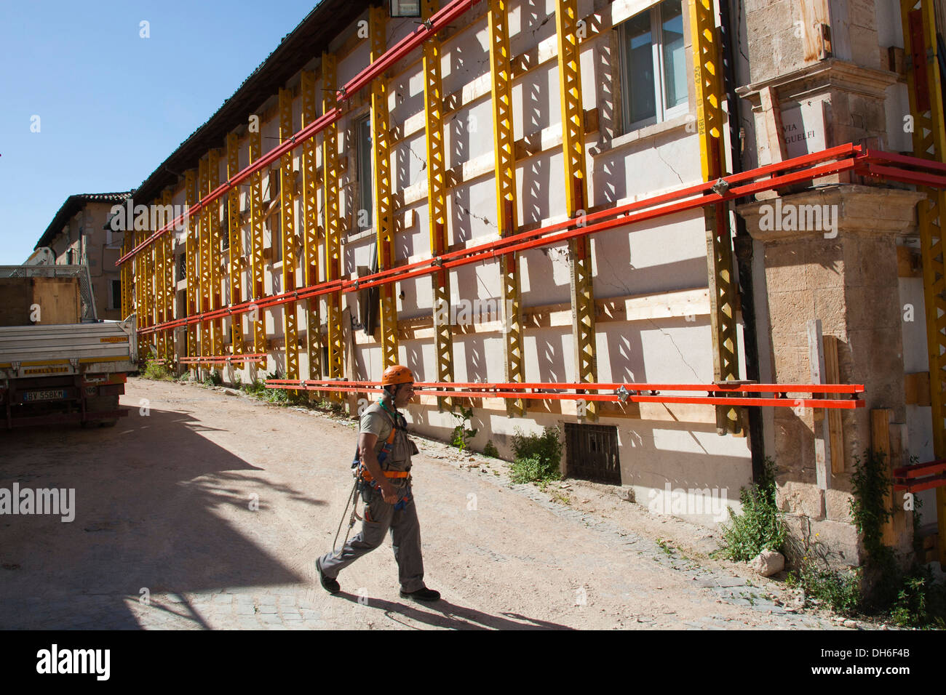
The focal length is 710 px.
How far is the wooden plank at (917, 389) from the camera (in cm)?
648.8
